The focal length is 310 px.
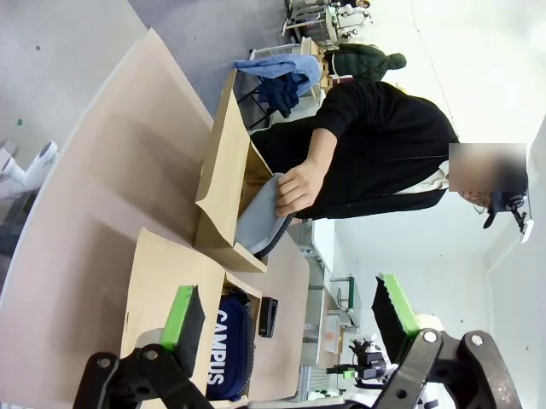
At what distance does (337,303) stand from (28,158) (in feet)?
7.774

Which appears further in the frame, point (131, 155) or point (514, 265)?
point (514, 265)

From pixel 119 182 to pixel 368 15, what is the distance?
13.719ft

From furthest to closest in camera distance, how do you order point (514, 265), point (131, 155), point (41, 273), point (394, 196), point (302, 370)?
point (514, 265), point (302, 370), point (394, 196), point (131, 155), point (41, 273)

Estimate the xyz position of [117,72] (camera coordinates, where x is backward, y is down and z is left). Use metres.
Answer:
(-0.395, -0.206, 0.235)

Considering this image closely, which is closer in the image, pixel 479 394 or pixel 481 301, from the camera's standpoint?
pixel 479 394

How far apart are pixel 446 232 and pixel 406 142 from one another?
3.483 meters

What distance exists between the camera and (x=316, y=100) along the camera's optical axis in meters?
2.881

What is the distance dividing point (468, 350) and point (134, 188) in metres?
0.459

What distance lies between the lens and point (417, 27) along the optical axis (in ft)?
10.529

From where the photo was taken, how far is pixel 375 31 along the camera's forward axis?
11.433 ft

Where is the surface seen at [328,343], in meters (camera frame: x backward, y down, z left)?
(-2.201, 1.038, -0.424)

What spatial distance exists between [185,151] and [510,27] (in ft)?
14.405

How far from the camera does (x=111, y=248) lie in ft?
1.279

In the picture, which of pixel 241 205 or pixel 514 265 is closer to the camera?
pixel 241 205

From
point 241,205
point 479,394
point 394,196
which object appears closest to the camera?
point 479,394

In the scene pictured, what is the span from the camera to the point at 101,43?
3.504 feet

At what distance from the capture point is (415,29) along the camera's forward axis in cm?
323.5

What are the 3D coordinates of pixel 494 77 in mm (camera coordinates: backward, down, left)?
(-2836, -1612, -2704)

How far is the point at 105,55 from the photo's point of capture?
1102 mm

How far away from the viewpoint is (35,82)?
2.611 feet

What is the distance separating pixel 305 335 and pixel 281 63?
6.898 ft

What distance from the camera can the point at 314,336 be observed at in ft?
6.724
